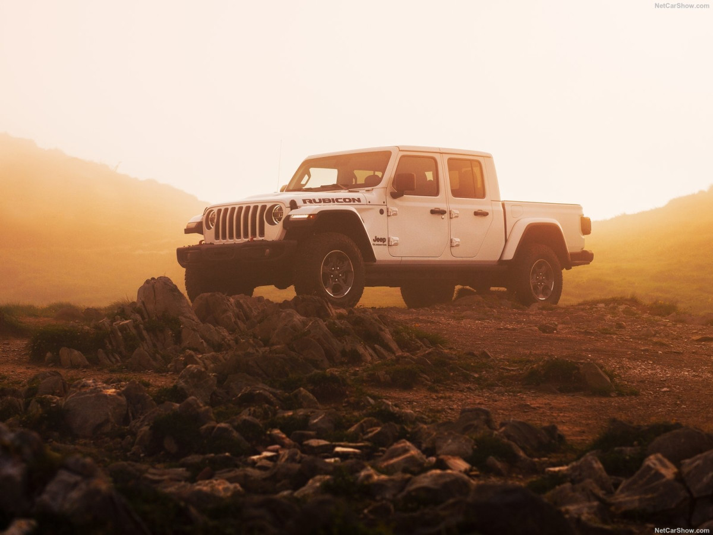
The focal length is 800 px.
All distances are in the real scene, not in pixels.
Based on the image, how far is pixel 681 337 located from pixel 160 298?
7934 mm

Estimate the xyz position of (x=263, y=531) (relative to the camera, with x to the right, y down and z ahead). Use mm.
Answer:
(-338, 957, 2906)

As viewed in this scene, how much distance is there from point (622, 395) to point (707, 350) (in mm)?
4142

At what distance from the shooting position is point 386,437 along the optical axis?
5207mm

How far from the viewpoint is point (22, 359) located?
32.2 feet

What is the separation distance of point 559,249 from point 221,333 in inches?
293

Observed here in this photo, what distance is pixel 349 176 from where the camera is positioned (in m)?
11.9

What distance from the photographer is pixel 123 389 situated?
21.4ft

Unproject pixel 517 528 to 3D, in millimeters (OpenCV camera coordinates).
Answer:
(605, 979, 3002)

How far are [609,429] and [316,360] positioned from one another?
3579 mm

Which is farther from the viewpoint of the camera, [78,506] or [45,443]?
[45,443]

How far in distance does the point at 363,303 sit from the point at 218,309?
3561 millimetres

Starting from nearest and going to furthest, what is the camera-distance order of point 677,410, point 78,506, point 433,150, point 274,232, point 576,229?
point 78,506
point 677,410
point 274,232
point 433,150
point 576,229

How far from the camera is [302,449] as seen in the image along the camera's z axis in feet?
16.8

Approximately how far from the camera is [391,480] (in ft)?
13.5

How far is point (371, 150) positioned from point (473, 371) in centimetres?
464

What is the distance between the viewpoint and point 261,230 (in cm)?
1066

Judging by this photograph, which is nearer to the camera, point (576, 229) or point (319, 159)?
point (319, 159)

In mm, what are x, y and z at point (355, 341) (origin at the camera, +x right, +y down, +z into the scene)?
(-10, 825, 8922)

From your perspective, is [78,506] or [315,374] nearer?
[78,506]

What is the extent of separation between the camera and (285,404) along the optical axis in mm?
6422

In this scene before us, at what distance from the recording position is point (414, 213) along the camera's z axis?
38.8 ft

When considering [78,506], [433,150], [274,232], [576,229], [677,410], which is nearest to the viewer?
[78,506]
